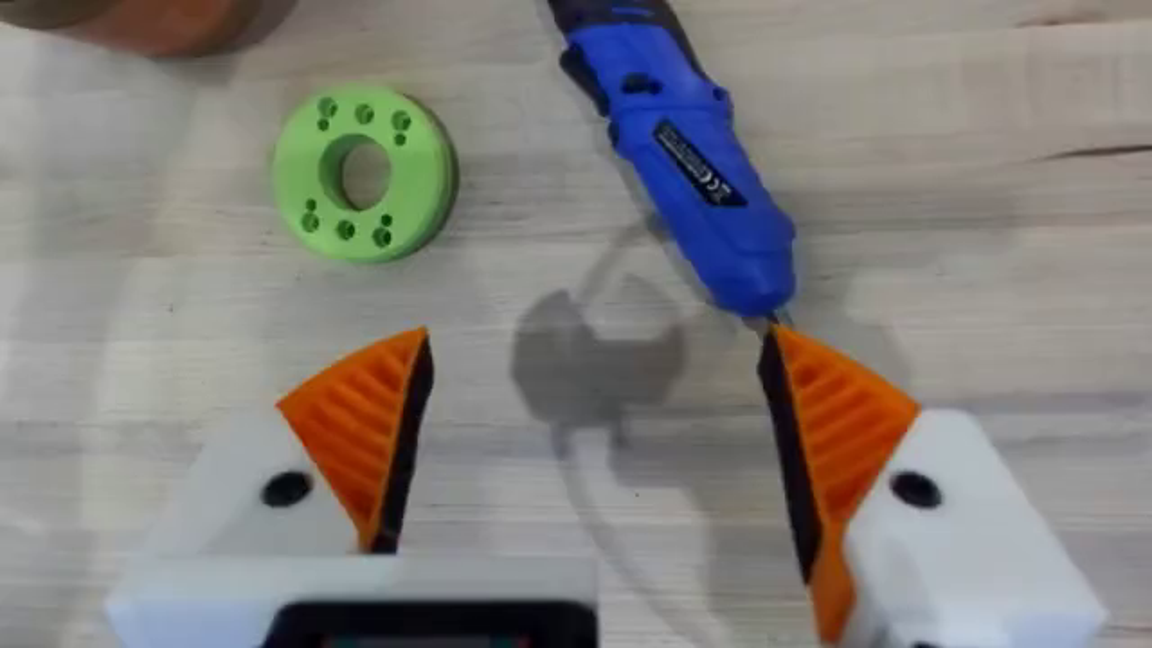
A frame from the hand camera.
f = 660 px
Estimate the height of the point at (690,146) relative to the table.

47 millimeters

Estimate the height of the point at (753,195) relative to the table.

44 millimeters

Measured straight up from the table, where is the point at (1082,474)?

0 millimeters

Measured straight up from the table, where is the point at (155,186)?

0 millimeters

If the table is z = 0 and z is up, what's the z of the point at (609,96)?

41 millimeters

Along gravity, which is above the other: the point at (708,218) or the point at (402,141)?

the point at (708,218)

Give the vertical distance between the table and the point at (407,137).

21 millimeters

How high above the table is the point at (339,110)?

21 millimeters

